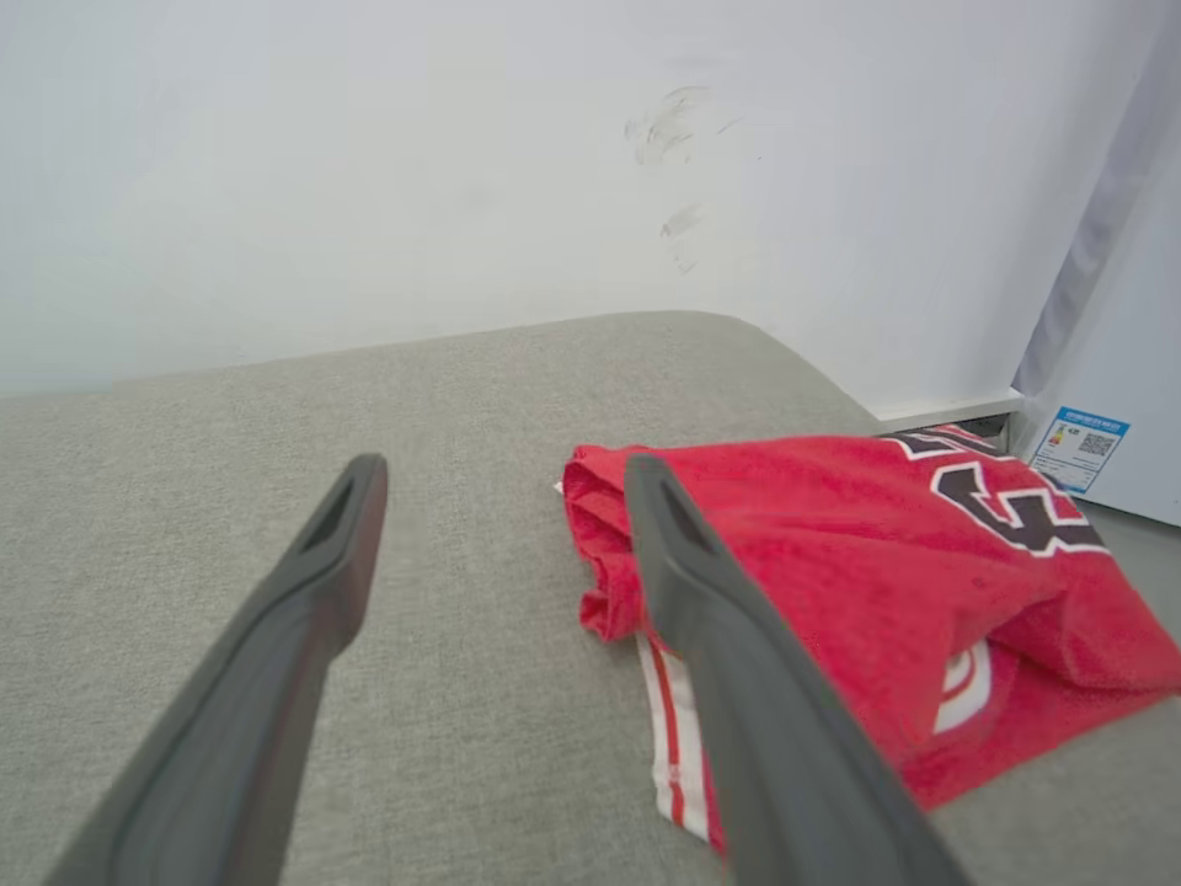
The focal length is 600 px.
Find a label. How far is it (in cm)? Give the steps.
Location: (1078, 448)
Edge pixels: (1048, 428), (1106, 463)
Size in the image = sqrt((1106 - 1048)^2 + (463 - 428)^2) = 68 px
Actual size ≈ 8.0 cm
Depth = focal length * actual size / size in the image = 600 * 8.0 / 68 = 70.6 cm
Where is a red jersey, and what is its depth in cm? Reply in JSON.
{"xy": [862, 578], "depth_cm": 18.6}
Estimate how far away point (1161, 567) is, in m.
0.662
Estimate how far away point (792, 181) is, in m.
0.607
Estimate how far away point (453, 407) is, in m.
0.367
